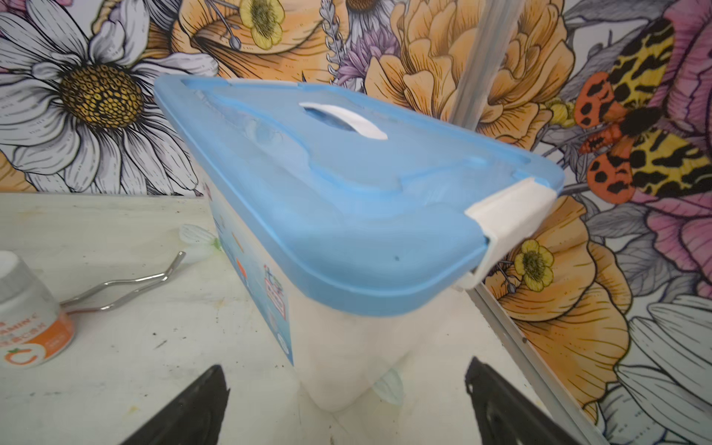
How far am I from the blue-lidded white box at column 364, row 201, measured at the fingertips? 7 centimeters
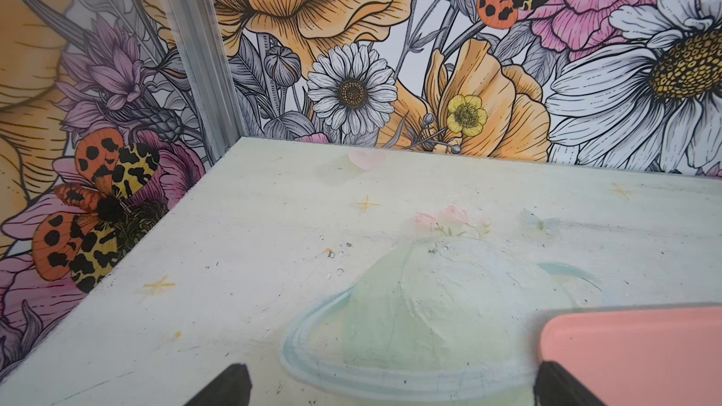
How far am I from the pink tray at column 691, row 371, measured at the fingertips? 25 centimeters
